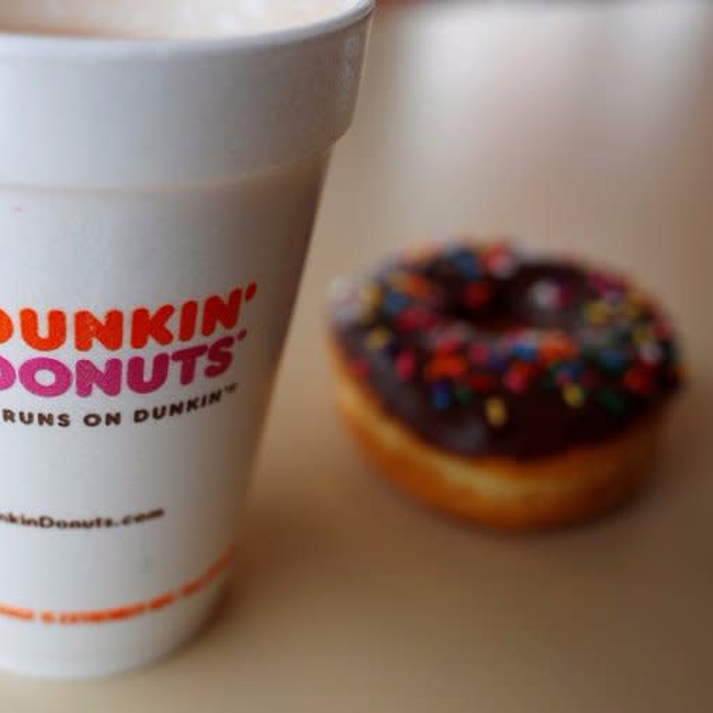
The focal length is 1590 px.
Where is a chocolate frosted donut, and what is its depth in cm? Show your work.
Location: (504, 356)
Opposite edges: (332, 333), (678, 376)
Size in the image = √((678 − 332)² + (376 − 333)²) = 349 px
True size ≈ 8.8 cm
Distance = focal length × true size ÷ size in the image = 1590 × 8.8 ÷ 349 = 40.1 cm
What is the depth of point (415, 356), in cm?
39.8
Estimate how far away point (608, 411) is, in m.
0.384
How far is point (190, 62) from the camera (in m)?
0.242
